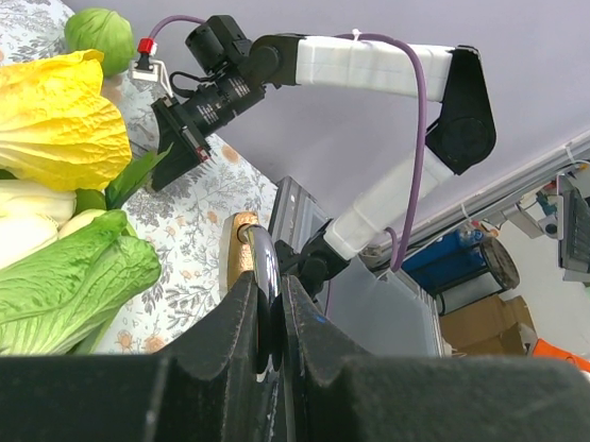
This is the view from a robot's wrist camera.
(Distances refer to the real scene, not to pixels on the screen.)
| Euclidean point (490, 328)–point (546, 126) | 1715 mm |
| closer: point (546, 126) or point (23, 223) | point (23, 223) |
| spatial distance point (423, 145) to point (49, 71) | 390 mm |
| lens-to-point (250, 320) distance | 99 mm |
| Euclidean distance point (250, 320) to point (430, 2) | 703 mm |
